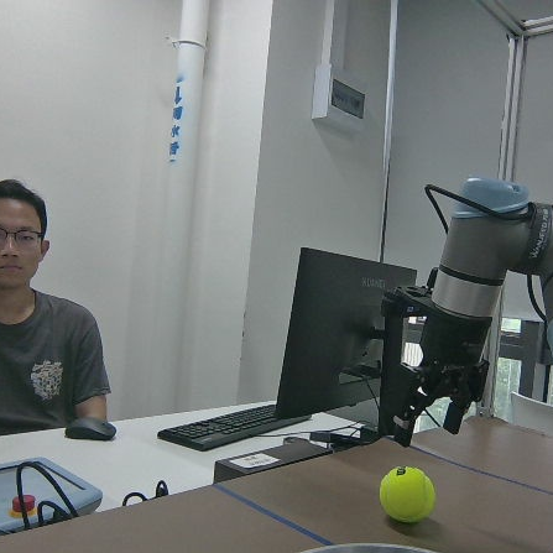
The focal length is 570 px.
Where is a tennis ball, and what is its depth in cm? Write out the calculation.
Pixel: (406, 488)
Edge pixels: (407, 467), (407, 522)
Span in the image = 522 − 467 = 55 px
Real span ≈ 6.5 cm
Depth = focal length × real span / span in the image = 570 × 6.5 / 55 = 67.4 cm
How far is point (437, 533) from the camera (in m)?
0.686
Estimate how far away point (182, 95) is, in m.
2.455
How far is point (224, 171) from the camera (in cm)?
248.2
